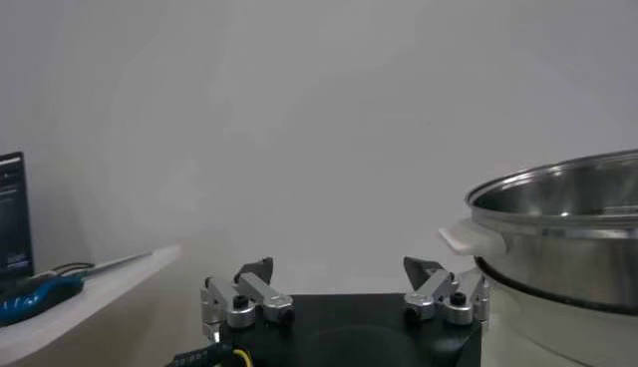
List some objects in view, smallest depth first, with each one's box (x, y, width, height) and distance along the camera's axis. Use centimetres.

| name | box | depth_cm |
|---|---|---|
| stainless steel pot | [441, 150, 197, 164] | 24.0 |
| white electric cooker | [440, 151, 198, 216] | 24.8 |
| blue screwdriver | [0, 252, 152, 74] | 37.0 |
| black laptop | [0, 153, 34, 139] | 61.8 |

